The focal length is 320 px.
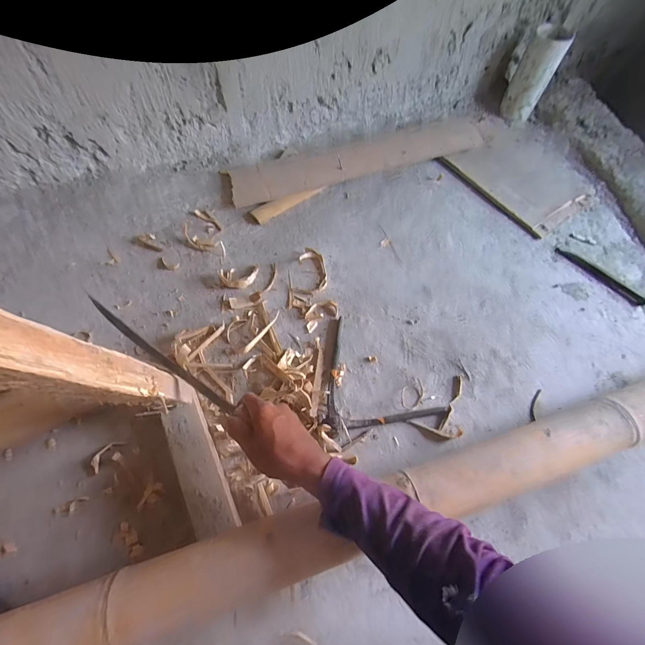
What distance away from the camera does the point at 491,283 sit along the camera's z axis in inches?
26.37

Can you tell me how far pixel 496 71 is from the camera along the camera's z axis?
880 millimetres

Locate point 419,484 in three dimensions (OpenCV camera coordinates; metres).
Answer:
(0.127, 0.211, 0.414)

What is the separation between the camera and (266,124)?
761 mm

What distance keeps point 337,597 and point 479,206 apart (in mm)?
819

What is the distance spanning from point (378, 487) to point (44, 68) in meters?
0.83

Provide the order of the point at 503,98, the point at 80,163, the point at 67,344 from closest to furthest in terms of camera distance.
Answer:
the point at 67,344
the point at 80,163
the point at 503,98

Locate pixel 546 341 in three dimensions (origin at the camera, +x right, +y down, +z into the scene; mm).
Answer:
(433, 38, 613)

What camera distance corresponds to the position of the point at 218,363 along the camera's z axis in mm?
568

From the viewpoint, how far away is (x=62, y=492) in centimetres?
47.2

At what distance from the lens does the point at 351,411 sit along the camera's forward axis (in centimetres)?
55.0

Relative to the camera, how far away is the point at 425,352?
0.60 m

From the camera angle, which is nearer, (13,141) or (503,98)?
(13,141)

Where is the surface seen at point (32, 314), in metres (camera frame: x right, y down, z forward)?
(-0.542, -0.014, 0.593)

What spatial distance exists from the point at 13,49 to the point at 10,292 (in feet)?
1.32

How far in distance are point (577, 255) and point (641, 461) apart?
0.44 meters

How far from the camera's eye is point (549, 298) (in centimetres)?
65.6

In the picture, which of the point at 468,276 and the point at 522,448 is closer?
the point at 522,448

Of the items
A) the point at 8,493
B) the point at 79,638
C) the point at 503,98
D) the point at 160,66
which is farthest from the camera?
the point at 503,98

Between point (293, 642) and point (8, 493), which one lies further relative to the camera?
point (8, 493)

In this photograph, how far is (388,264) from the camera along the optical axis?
686 millimetres

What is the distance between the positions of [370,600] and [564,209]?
2.929ft

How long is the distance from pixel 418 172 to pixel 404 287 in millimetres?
342
